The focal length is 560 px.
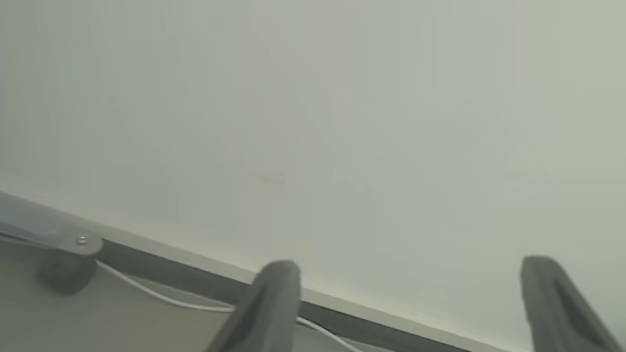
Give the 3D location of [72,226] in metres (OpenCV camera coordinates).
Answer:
(-0.306, 0.067, 0.778)

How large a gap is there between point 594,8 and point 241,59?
0.388 meters

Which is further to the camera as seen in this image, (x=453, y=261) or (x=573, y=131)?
(x=453, y=261)

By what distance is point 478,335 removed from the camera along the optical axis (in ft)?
2.621

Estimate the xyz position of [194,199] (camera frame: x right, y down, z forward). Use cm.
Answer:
(-15.0, 3.3, 76.2)

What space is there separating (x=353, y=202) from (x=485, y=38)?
261 mm

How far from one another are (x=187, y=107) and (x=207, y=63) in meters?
0.063

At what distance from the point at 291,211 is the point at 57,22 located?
1.090 feet

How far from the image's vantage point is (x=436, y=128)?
65.7 centimetres

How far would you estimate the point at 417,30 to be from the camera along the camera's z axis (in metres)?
0.608

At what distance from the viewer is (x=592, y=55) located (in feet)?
1.910

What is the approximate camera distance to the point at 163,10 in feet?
2.123

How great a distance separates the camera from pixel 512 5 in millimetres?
577

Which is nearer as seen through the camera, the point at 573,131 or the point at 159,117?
the point at 573,131

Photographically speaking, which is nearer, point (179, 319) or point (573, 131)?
point (573, 131)

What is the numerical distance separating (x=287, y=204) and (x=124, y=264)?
249 mm

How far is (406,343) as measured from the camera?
32.20 inches

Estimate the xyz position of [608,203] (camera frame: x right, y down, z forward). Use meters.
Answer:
(0.379, 0.032, 0.661)

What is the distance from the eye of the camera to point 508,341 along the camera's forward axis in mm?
797

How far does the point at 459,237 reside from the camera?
72.4 cm

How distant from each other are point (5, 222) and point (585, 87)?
2.348 feet
